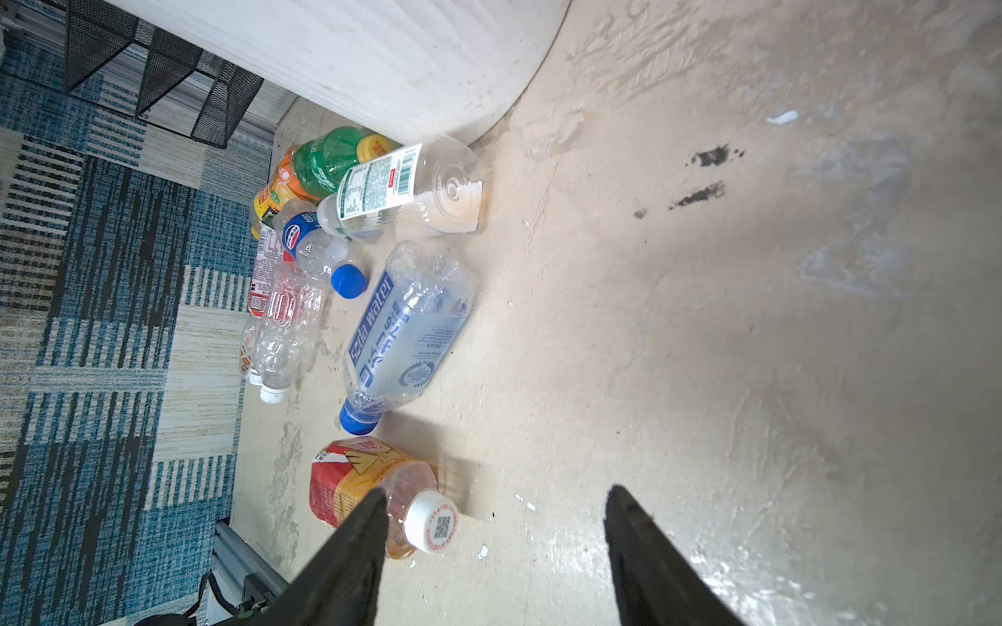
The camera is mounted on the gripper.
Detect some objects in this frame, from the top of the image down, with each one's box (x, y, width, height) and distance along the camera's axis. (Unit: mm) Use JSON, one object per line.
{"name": "green plastic bottle", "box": [292, 126, 102, 72], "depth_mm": 356}
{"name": "clear plastic bottle", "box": [317, 136, 169, 106], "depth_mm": 228}
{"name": "clear plastic water bottle", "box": [282, 212, 85, 87], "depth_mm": 365}
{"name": "clear plastic water bottle", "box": [340, 241, 135, 194], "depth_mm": 224}
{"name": "clear plastic water bottle", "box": [252, 262, 74, 142], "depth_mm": 402}
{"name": "clear plastic bottle", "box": [309, 437, 149, 122], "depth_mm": 212}

